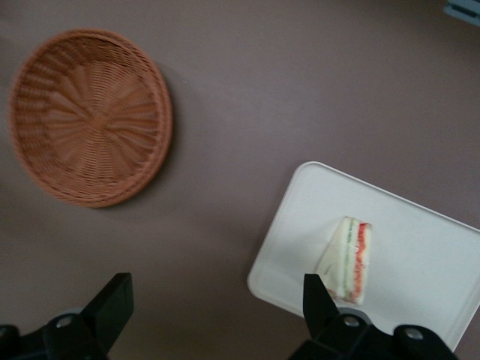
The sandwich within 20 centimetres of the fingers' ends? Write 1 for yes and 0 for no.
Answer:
0
